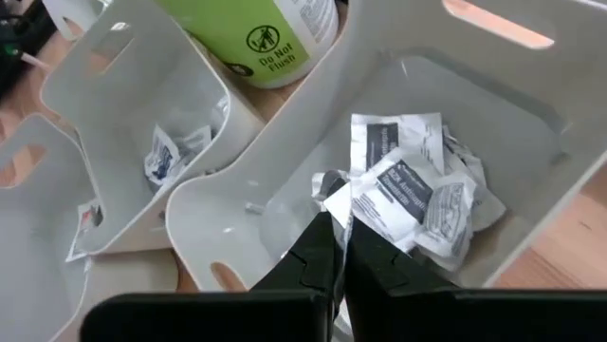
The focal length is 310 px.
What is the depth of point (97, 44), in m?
0.271
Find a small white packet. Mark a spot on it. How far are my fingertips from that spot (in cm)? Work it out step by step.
Where the fingertips would meet: at (339, 222), depth ≈ 10.9 cm
Small white packet: at (462, 161), depth ≈ 17.9 cm
Forward = object depth - fingertip depth = 17.9 - 10.9 = 7.0 cm
Right of the fingertips ≈ 7.9 cm
Down from the fingertips ≈ -2.3 cm
Distance = sqrt(forward^2 + right^2 + down^2) = sqrt(7.0^2 + 7.9^2 + (-2.3)^2) = 10.8 cm
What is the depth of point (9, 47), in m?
0.459
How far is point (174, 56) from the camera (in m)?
0.311
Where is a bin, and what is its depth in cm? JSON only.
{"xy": [134, 80], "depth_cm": 30.8}
